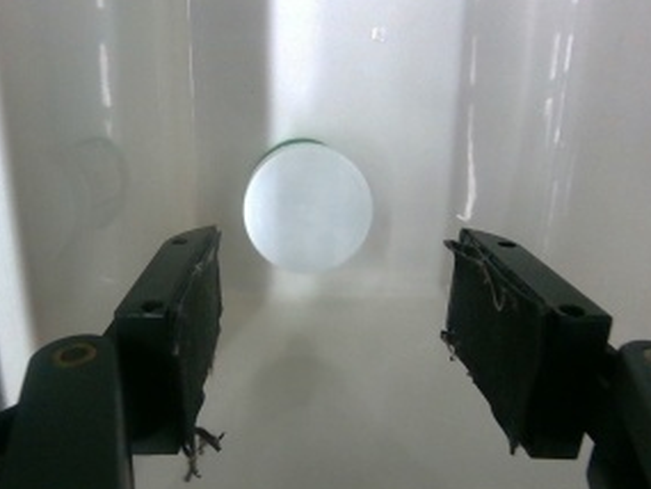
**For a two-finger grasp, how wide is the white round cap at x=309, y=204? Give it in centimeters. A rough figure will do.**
Probably around 4 cm.

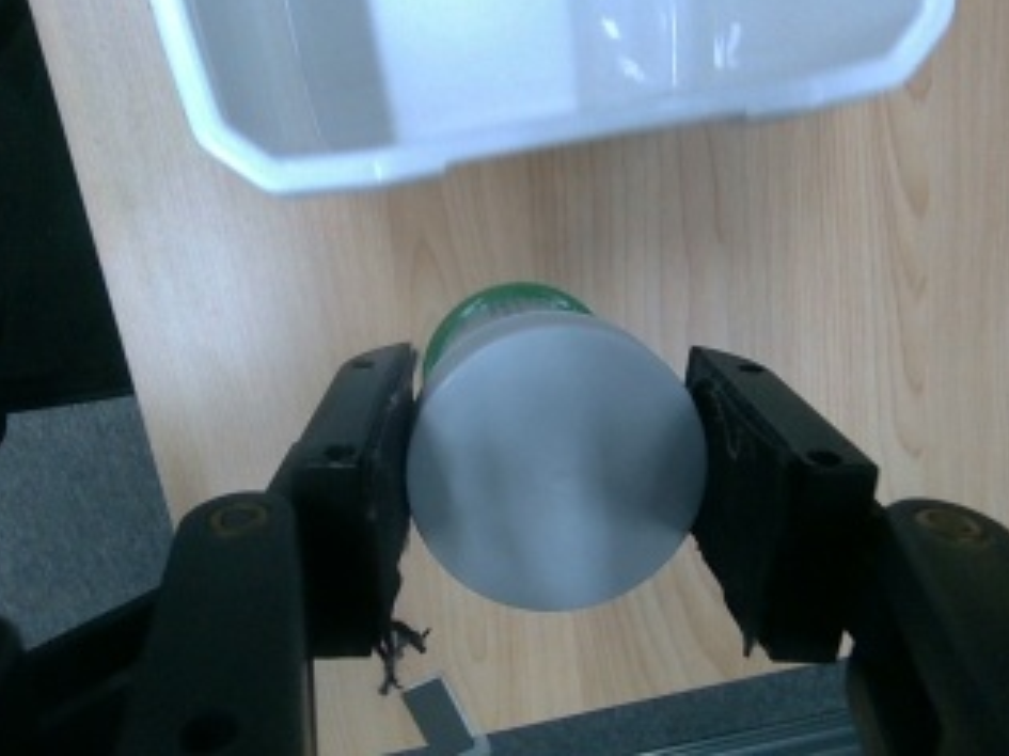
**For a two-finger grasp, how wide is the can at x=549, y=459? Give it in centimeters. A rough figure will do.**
Probably around 4 cm.

